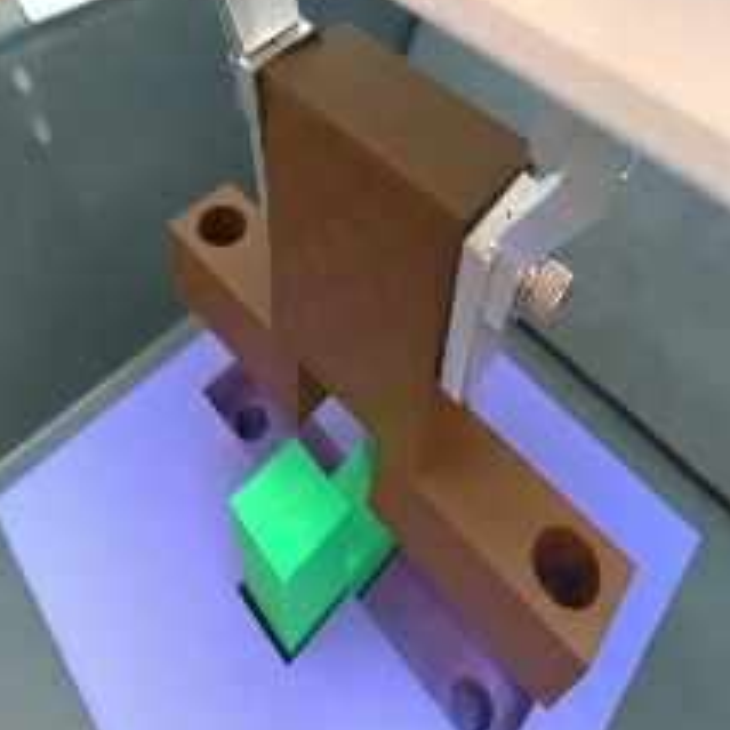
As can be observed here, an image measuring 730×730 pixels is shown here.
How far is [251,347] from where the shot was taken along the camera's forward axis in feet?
0.635

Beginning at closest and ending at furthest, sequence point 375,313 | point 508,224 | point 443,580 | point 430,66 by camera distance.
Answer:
point 508,224 → point 375,313 → point 443,580 → point 430,66

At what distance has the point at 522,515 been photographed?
15.3 centimetres

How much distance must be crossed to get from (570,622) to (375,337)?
75mm

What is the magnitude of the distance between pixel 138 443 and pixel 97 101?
0.144 meters

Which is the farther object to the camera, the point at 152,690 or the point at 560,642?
the point at 152,690

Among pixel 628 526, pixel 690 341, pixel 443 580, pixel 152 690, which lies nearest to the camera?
pixel 443 580

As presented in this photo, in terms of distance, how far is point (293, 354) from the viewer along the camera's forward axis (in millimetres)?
174

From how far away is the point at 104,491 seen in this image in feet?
0.776

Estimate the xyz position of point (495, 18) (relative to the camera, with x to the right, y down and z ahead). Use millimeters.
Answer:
(18, -37, 77)

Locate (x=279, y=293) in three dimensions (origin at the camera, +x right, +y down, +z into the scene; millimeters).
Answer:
(-26, -16, 163)

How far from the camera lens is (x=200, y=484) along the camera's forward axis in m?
0.242

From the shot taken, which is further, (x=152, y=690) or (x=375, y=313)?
(x=152, y=690)

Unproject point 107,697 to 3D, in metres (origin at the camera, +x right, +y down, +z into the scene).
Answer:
(-0.098, 0.095, 0.195)

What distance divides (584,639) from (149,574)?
0.557 ft

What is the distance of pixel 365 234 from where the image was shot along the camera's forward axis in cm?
12.4

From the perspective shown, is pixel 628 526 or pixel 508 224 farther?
pixel 628 526

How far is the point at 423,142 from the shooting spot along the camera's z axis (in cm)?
11.5

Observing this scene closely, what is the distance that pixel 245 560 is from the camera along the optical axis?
0.656 feet

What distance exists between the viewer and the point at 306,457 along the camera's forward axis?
19.1 cm

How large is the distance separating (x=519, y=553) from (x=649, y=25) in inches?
4.20

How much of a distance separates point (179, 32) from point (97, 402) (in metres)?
0.172

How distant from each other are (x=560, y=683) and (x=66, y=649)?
181mm
